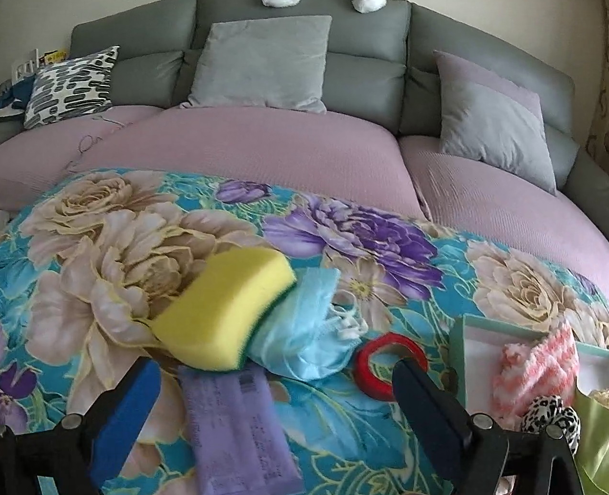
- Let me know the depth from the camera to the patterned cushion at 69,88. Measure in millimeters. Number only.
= 708
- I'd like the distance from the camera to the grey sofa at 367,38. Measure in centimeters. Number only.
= 78.6
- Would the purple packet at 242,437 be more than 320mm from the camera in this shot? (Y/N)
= N
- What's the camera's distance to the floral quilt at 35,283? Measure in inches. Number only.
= 8.2
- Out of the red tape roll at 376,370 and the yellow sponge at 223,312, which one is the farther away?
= red tape roll
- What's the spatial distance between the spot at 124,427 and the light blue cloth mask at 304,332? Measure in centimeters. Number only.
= 13.1
